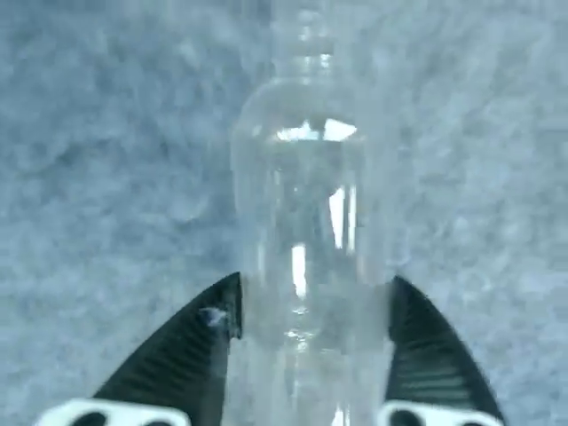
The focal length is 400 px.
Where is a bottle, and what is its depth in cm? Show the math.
Position in the image: (311, 175)
Endpoints: (237, 213), (386, 213)
Apparent span = 386 - 237 = 149 px
True span ≈ 4.6 cm
Distance from the camera = focal length * true span / apparent span = 400 * 4.6 / 149 = 12.3 cm
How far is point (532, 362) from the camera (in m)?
0.144
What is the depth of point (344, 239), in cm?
12.2
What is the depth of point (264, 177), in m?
0.121
